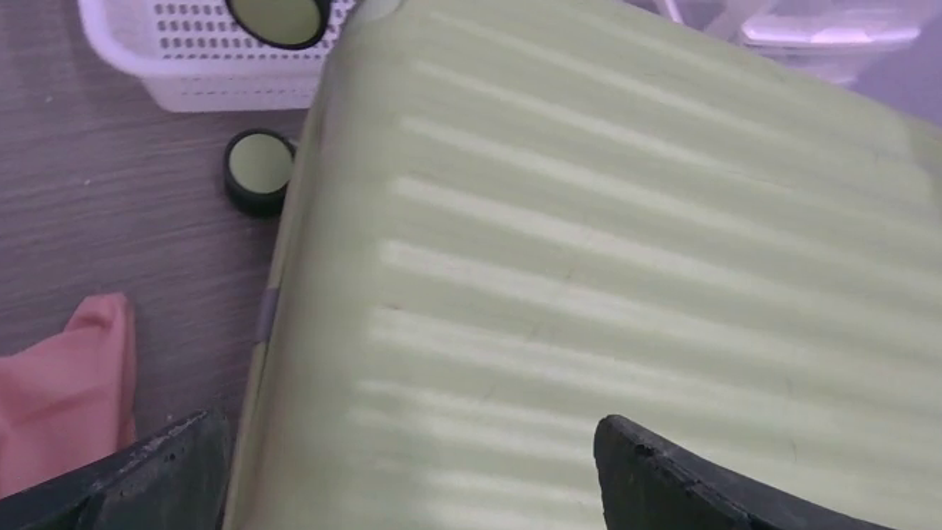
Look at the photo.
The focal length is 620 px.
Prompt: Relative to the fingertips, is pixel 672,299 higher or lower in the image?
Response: higher

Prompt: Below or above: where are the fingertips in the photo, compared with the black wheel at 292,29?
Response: below

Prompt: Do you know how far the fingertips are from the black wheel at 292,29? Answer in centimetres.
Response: 25.6 cm

